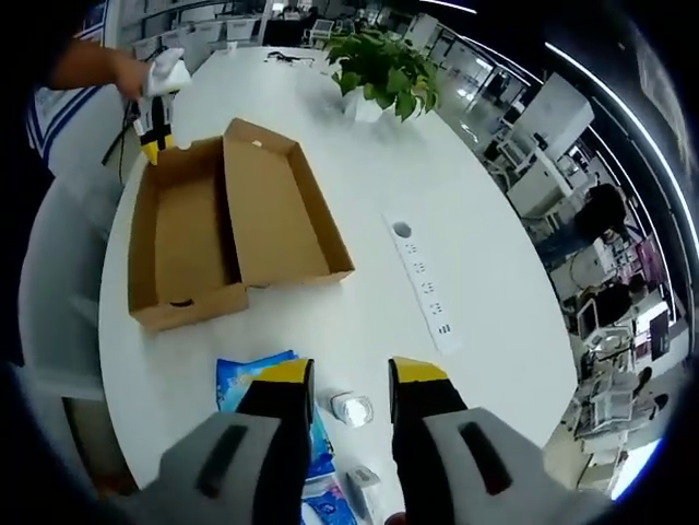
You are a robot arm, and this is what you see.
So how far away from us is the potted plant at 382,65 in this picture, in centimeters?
approx. 44 cm
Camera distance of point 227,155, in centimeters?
approx. 31 cm
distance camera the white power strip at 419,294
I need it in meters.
approx. 0.40 m
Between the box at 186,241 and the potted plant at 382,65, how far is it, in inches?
approx. 24 in
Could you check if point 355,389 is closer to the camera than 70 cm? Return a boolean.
true
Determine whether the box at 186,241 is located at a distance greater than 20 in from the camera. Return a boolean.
false
